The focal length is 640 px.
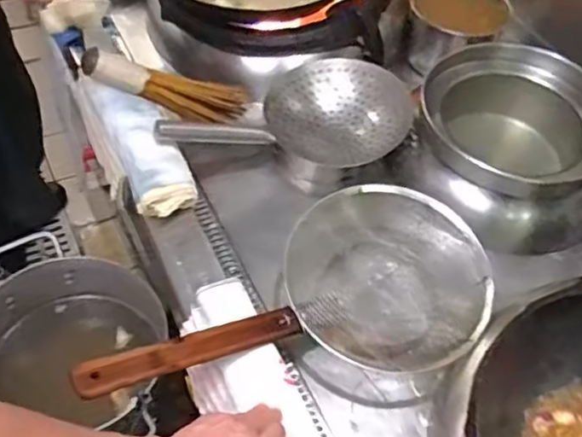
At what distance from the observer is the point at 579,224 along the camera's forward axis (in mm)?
1082

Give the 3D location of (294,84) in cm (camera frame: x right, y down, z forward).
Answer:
(0.6, -24.3, 115.8)

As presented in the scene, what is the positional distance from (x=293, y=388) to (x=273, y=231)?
0.327 m

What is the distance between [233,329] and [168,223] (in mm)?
235

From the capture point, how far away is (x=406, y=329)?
3.097 feet

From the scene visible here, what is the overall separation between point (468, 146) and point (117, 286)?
0.678 meters

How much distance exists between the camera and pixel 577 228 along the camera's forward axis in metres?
1.084

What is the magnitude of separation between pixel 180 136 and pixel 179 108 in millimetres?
115

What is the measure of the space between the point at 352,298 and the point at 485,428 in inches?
10.93

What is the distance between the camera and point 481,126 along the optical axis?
115.8 centimetres

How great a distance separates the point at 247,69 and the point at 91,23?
29.5cm

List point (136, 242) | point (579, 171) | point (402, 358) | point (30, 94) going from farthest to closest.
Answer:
point (136, 242) > point (30, 94) > point (579, 171) > point (402, 358)

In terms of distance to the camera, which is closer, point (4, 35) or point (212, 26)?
point (4, 35)

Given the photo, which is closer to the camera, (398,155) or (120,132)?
(120,132)

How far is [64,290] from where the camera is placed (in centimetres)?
110.1

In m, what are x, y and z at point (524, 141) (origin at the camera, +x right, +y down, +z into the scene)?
(0.405, -0.134, 1.135)

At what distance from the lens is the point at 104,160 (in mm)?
1055

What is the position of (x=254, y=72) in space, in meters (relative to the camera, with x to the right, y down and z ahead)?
(-0.069, -0.271, 1.191)

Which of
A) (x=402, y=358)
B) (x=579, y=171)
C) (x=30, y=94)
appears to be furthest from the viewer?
(x=30, y=94)

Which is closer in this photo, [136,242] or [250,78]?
[250,78]

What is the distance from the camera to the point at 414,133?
3.582ft

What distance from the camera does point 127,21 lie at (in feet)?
4.312

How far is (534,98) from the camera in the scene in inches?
43.79
